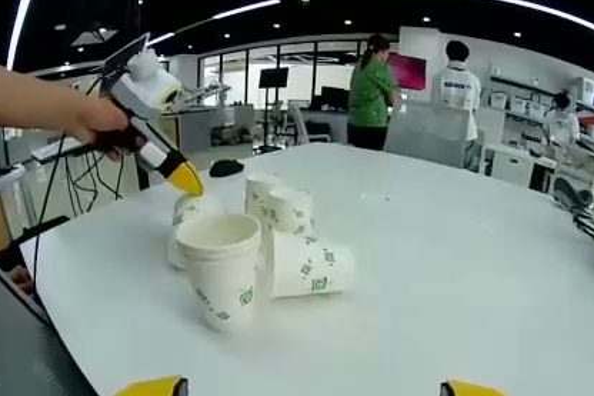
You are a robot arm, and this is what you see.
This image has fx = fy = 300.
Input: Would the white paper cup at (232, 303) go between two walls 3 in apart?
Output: Yes
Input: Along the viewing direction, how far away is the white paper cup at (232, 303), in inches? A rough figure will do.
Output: 10 in
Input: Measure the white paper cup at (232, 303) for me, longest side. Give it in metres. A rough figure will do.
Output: 0.11 m
